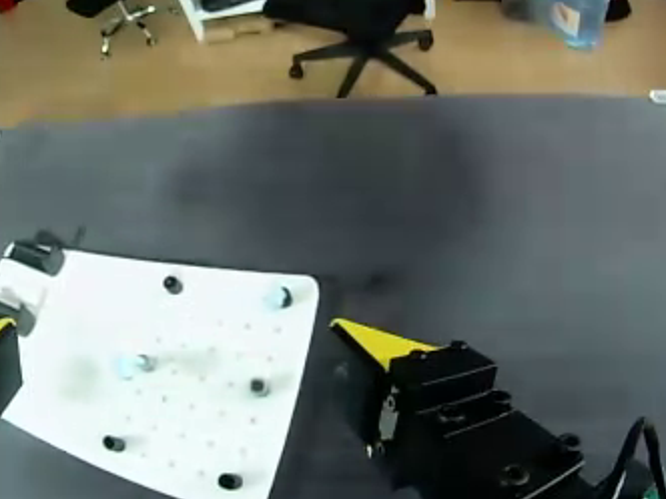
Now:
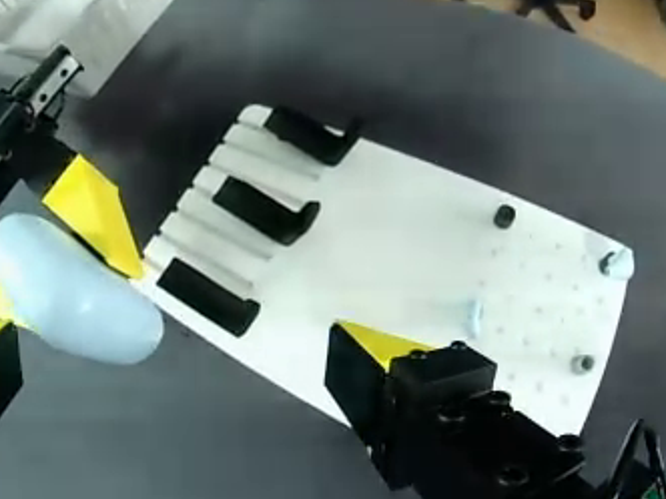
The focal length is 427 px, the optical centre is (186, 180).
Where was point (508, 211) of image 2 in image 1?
[172, 280]
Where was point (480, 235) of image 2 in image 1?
[158, 302]
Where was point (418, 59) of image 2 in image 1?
[130, 174]
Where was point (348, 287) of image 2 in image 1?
[63, 359]
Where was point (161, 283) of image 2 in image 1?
out of view
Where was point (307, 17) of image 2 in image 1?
[60, 161]
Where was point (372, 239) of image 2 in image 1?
[78, 323]
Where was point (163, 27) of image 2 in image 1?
out of view
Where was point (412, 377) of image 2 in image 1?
on the gripper
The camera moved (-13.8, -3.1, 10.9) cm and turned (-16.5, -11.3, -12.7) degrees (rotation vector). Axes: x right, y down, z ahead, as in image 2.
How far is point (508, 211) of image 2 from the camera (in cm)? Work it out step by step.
In image 1: (172, 280)
Lens distortion: too large to triangulate
Depth ≈ 18.7 cm
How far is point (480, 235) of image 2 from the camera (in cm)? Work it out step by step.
In image 1: (158, 302)
Lens distortion: too large to triangulate
Depth ≈ 19.9 cm
